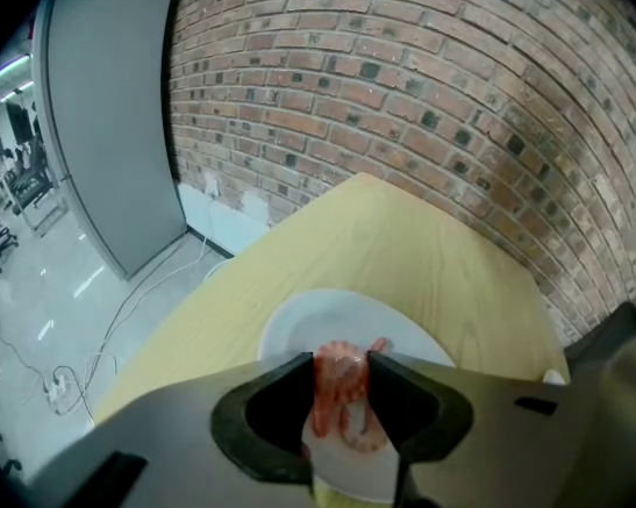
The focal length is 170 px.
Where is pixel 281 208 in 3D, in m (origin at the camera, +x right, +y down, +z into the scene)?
(-0.142, -0.178, 0.680)

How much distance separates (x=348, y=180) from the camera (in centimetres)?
37.4

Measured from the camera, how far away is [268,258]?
0.173 m

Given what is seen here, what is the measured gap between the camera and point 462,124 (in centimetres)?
26.9

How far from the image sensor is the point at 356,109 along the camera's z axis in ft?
1.207

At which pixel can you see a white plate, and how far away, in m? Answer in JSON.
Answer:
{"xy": [301, 326], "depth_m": 0.124}

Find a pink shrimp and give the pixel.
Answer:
(341, 398)

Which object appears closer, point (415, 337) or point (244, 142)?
point (415, 337)

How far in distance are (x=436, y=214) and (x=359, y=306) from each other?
1.211ft

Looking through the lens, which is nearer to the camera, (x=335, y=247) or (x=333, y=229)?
(x=335, y=247)

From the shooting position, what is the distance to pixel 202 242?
1100 millimetres

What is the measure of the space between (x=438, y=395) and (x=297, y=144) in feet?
1.992

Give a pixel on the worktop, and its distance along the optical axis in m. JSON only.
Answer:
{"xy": [417, 251], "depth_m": 0.233}

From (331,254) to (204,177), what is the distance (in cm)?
93.4

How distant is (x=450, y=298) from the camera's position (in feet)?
0.587

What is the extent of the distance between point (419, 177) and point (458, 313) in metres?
0.366

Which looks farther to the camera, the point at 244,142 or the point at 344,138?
the point at 244,142

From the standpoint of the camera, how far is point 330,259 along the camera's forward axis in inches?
7.36

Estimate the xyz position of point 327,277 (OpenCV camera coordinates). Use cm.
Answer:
(0.9, 2.3, 16.9)

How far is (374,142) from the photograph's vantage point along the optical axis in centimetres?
39.6
